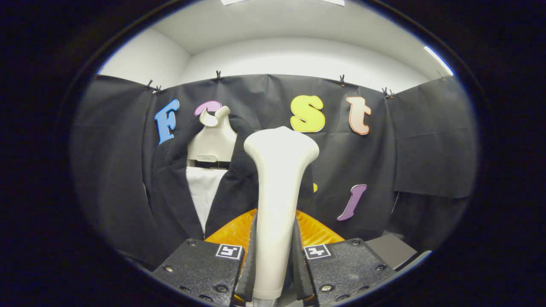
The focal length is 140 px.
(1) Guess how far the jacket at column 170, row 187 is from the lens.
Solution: 20.7 centimetres
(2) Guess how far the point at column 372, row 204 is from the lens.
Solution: 67.3 centimetres
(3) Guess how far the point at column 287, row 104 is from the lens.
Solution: 69.7 centimetres
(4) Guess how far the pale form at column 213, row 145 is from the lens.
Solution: 25.7 centimetres
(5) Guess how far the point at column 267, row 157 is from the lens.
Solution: 13.3 centimetres
